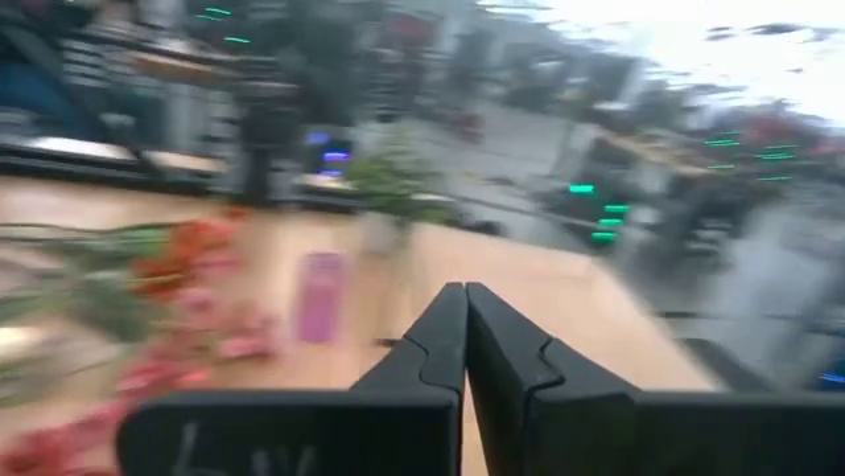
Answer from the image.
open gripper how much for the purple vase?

0.041 m or so.

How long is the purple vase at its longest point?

That's around 0.091 m.

